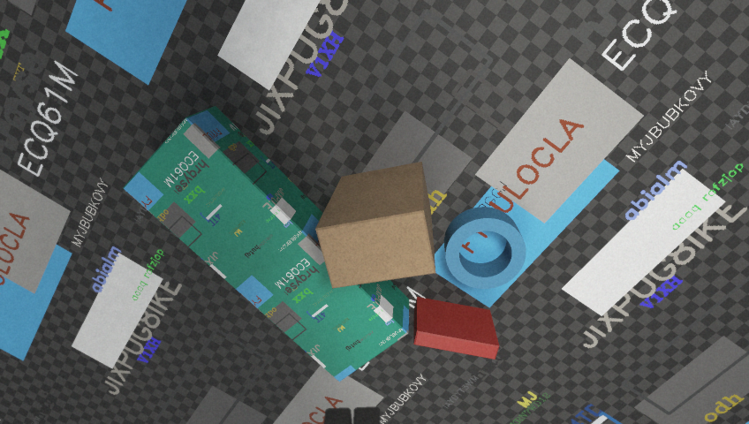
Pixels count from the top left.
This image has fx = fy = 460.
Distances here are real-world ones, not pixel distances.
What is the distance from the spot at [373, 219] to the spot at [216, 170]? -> around 4.0 inches
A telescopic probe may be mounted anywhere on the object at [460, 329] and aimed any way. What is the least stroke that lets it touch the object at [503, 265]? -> around 1.0 inches
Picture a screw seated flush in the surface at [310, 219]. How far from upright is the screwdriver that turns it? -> around 90 deg
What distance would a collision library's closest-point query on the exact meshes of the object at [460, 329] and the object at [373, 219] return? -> around 2.4 inches
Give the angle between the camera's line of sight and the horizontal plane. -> around 68 deg
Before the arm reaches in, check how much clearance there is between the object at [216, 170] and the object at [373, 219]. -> around 0.4 inches
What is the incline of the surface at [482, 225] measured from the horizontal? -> around 0 deg
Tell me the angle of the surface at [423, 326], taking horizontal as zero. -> around 90 deg
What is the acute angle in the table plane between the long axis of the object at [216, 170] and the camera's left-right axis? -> around 47 deg
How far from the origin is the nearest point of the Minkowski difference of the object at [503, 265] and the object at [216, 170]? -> around 1.6 inches
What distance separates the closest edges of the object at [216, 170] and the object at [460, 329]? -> around 0.2 inches
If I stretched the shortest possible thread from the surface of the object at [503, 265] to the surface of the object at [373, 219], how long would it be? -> around 0.6 inches
